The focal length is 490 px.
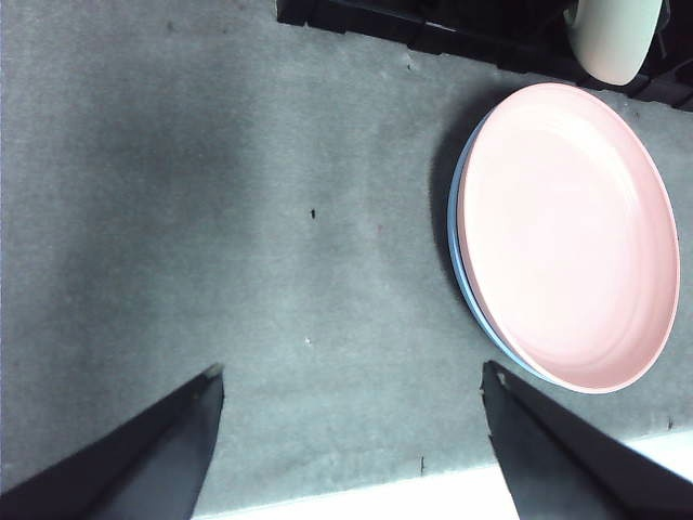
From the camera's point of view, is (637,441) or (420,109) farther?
(637,441)

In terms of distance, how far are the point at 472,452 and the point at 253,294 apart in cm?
16.6

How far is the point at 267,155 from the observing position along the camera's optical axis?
27.5cm

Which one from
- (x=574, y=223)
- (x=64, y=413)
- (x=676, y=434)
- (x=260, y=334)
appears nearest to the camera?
(x=64, y=413)

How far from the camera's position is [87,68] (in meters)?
0.243

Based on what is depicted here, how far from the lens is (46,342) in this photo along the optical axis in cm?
22.1

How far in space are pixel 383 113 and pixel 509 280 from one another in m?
0.135

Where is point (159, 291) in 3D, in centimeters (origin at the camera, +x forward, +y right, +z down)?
(24.3, -9.6, 1.5)

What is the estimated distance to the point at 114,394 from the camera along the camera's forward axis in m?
0.229

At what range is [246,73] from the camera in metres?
0.277

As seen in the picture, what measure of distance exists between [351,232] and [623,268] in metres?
0.215

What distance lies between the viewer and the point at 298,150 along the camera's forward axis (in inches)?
11.14

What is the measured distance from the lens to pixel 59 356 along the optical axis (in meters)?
0.223

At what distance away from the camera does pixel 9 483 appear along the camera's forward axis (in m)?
0.209

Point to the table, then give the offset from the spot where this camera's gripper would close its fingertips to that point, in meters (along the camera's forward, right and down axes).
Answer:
(217,217), offset (0.136, -0.073, -0.053)

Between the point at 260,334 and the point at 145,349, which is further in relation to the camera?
the point at 260,334

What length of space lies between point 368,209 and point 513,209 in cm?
10.5

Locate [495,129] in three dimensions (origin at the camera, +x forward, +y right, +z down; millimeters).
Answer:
(322, 92, -86)
